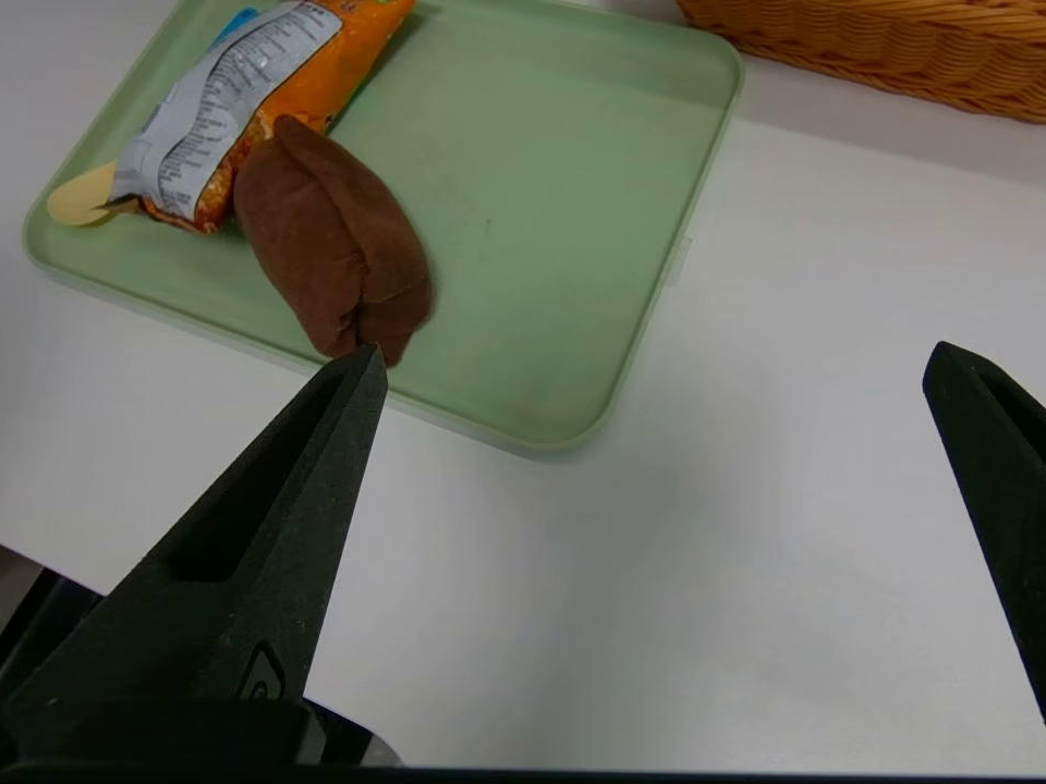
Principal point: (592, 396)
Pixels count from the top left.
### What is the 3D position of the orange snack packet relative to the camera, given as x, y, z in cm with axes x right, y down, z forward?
-18.5, -16.5, 37.9

